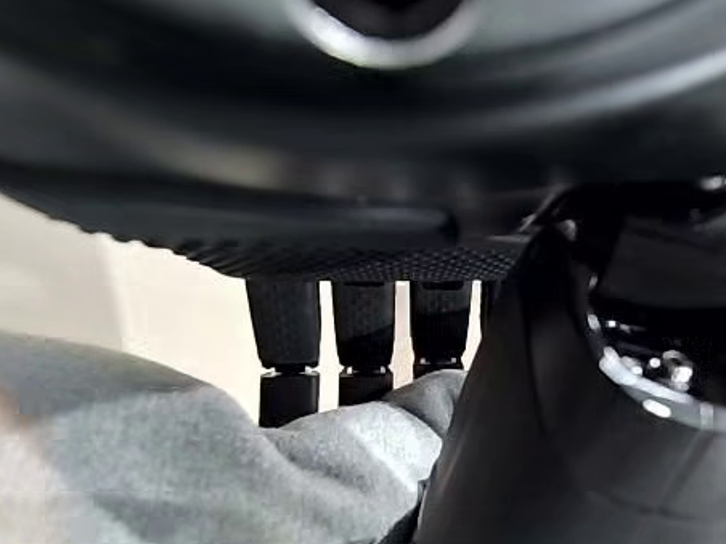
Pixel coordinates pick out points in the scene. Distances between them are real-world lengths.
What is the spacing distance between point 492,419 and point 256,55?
2.26 inches

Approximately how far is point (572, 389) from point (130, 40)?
0.203 ft

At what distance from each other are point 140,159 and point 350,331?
90mm

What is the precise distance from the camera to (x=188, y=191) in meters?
0.071

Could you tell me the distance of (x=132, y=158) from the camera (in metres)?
0.067

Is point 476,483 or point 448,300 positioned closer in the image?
point 476,483

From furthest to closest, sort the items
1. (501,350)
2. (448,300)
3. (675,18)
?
(448,300) → (501,350) → (675,18)

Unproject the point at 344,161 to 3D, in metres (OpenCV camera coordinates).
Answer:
(-0.002, -0.014, 0.065)

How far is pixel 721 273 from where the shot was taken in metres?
0.059

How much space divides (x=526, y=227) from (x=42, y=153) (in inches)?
2.56

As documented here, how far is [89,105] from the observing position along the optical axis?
0.059 m

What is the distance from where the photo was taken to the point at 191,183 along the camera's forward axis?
6.9 centimetres

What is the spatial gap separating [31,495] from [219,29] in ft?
0.263

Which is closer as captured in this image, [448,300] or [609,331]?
[609,331]

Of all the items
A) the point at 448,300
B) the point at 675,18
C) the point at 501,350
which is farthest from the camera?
the point at 448,300

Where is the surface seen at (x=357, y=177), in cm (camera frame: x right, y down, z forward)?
(0.0, -1.2, 6.7)

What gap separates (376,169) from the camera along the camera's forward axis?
66mm

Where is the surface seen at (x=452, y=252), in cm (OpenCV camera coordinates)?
(1.6, -0.3, 8.5)

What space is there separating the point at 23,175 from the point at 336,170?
0.042m

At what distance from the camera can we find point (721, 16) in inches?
1.89

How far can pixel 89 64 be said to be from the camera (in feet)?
0.186

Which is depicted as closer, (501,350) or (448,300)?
(501,350)

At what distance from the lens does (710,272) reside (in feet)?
0.193
